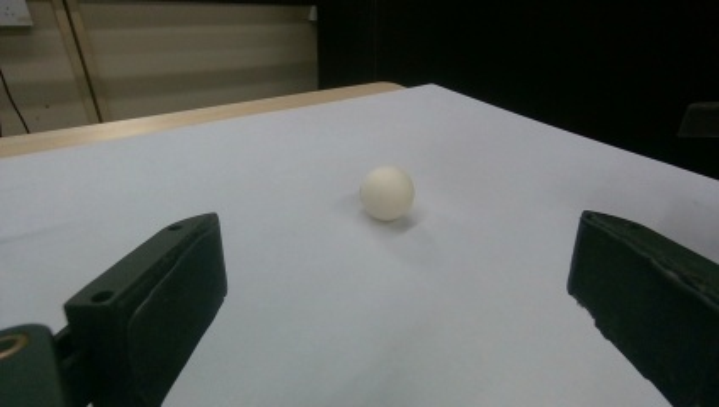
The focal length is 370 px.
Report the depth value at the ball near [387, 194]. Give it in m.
0.256 m or so.
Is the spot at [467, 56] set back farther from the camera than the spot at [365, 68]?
no
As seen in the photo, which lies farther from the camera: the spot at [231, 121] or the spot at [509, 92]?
The spot at [509, 92] is farther.
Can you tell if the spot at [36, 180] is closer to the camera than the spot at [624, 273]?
no
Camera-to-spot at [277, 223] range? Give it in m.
The spot at [277, 223] sits about 0.263 m away.
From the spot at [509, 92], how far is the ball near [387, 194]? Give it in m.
Roughly 0.811 m.
